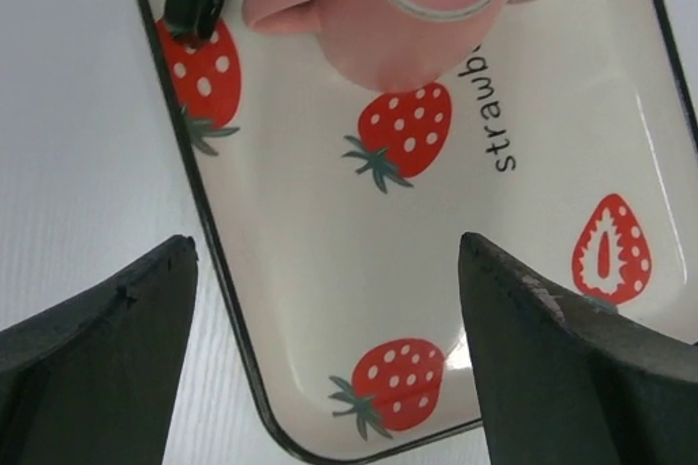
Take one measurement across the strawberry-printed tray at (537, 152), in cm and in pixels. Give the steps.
Actual span: about 26.5 cm
Edge pixels: (188, 169), (668, 33)
Apparent span = sqrt((668 - 188)^2 + (169 - 33)^2) = 499 px
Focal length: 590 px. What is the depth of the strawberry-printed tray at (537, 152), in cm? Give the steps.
Depth = focal length * actual span / apparent span = 590 * 26.5 / 499 = 31.3 cm
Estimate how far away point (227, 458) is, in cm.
30.8
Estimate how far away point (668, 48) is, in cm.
31.3
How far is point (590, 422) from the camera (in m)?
0.07
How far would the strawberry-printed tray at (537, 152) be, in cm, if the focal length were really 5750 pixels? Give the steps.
Depth = focal length * actual span / apparent span = 5750 * 26.5 / 499 = 305.4 cm
